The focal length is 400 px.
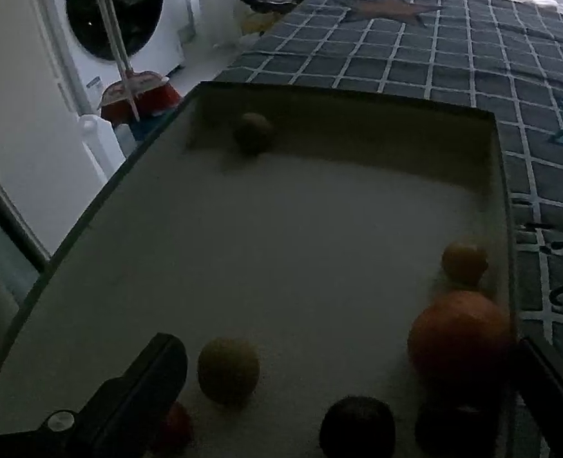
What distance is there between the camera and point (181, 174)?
0.836 ft

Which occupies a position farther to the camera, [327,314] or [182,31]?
[182,31]

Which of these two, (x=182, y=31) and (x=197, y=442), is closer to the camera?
(x=197, y=442)

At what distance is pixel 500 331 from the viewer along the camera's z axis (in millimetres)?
124

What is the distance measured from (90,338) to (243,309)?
0.268ft

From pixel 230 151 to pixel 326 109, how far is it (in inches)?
2.76

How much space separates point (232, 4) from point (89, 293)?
174.1cm

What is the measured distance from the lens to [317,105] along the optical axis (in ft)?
0.828

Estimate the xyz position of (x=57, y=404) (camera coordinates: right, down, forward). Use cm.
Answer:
(-11.1, 8.2, 15.6)

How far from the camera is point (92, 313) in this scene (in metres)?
0.189

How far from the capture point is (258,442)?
0.141 m

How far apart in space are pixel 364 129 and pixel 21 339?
0.232 meters

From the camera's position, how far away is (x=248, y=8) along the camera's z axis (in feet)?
5.148

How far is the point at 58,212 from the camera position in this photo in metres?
0.896

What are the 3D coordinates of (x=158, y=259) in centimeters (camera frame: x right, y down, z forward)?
(-6.7, 1.7, 21.0)

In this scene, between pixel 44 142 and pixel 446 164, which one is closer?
pixel 446 164

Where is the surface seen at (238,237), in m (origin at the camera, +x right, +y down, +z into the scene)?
(-0.023, 0.004, 0.214)

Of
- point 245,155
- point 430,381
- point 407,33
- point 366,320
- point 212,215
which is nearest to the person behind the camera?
point 430,381

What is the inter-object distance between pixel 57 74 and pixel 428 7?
114.0cm

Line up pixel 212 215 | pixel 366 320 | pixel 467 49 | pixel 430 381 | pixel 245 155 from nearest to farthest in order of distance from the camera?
1. pixel 430 381
2. pixel 366 320
3. pixel 212 215
4. pixel 245 155
5. pixel 467 49

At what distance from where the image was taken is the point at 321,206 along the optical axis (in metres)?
0.222

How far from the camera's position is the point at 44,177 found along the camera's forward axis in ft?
2.727

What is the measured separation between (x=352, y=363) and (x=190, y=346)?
7.3 centimetres
